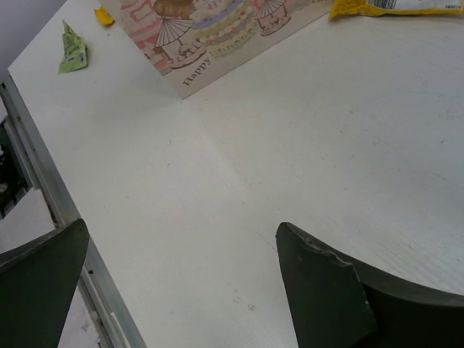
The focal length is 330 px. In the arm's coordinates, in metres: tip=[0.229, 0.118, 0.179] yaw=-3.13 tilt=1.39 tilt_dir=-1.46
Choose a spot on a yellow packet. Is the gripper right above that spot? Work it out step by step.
Yellow packet: at (366, 1)
Spot straight below the gripper: (277, 292)
Offset right in the image ≈ 0.128 m
Offset up in the image ≈ 0.273 m
Image right, in the arm's axes = (cos(yaw), sin(yaw)) = (cos(-3.13), sin(-3.13)) = (-1.000, -0.012)
Image up, in the arm's axes = (-sin(yaw), cos(yaw)) = (0.012, -1.000)
Move = offset right × image right + offset up × image up = 0.128 × (-1.000, -0.012) + 0.273 × (0.012, -1.000) = (-0.125, -0.275) m
Target = tip + move = (0.229, 0.118) + (-0.125, -0.275) = (0.104, -0.157) m
Length of the move = √((-0.125)² + (-0.275)²) = 0.302 m
Lined up (within 0.02 m)? 0.302 ≥ 0.02, so no
